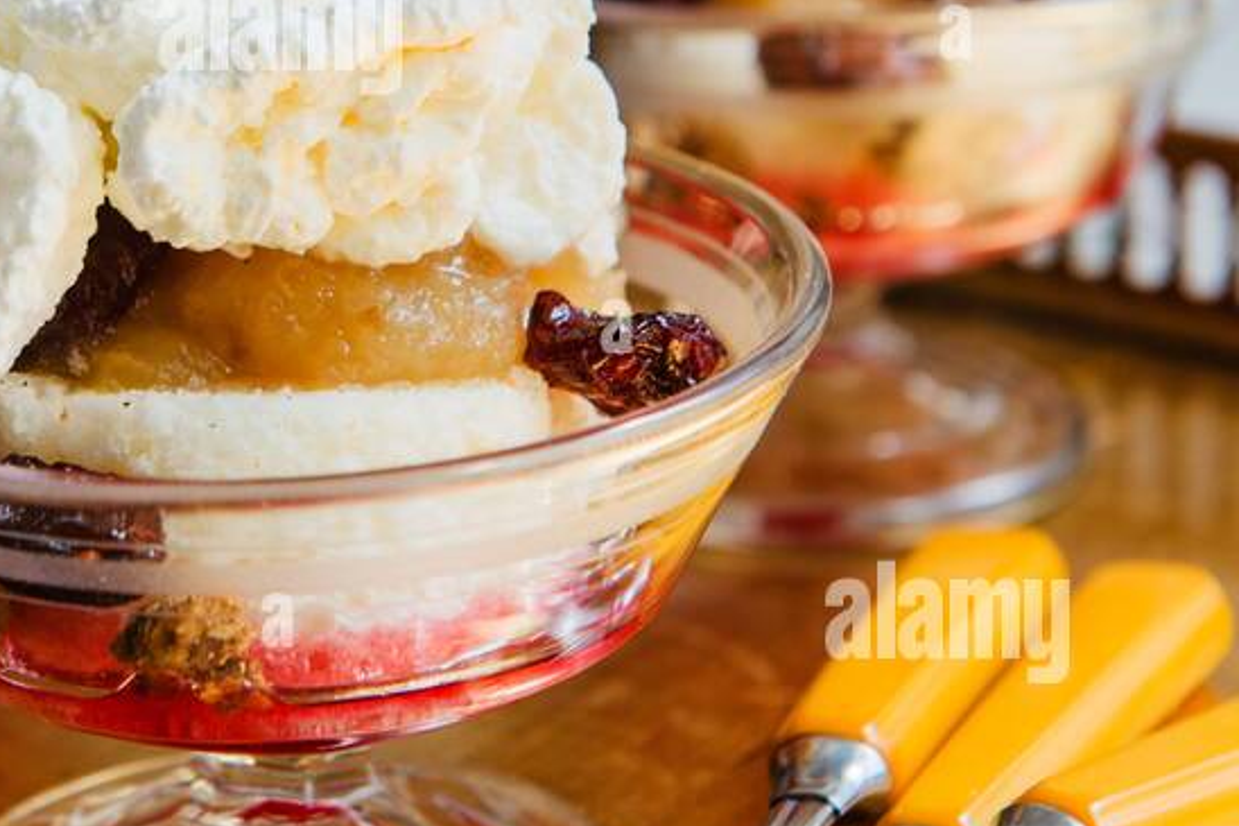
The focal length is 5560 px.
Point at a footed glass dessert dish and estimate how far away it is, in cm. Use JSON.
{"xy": [290, 666], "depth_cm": 47.7}
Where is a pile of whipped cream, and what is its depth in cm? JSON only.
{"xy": [200, 59], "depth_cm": 48.1}
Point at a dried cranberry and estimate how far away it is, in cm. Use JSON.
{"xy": [618, 351], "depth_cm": 49.2}
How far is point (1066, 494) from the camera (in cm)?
62.3
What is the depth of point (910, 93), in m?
0.603
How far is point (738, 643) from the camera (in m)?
0.580
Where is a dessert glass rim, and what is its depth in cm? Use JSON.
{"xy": [315, 480], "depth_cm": 46.4}
